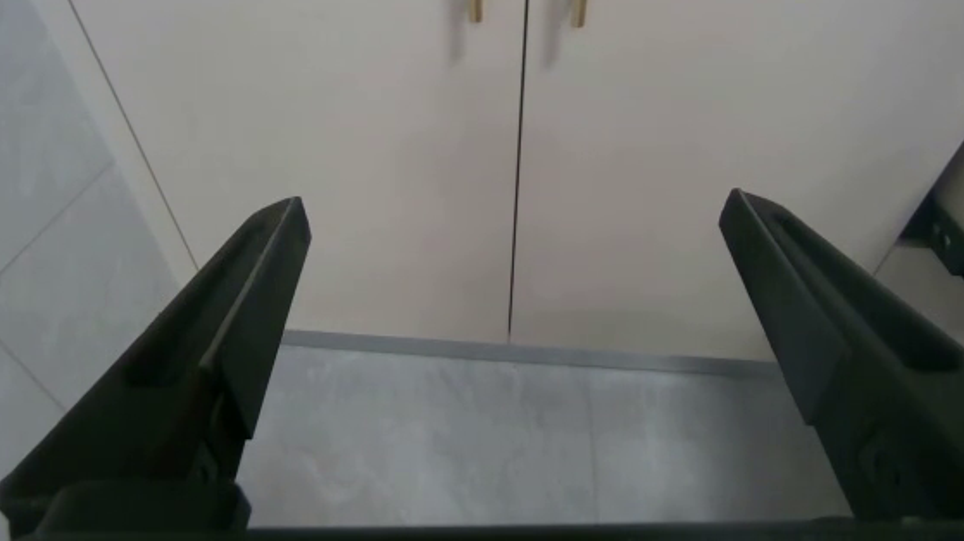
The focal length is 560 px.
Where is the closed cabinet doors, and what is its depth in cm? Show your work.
Location: (701, 126)
Edges: (525, 140), (961, 140)
Apparent size = 961 - 525 = 436 px
True size ≈ 41.7 cm
Depth = focal length × true size / apparent size = 560 × 41.7 / 436 = 53.6 cm
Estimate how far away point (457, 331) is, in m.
0.780
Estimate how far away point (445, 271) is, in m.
0.697
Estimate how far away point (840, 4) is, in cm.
44.8
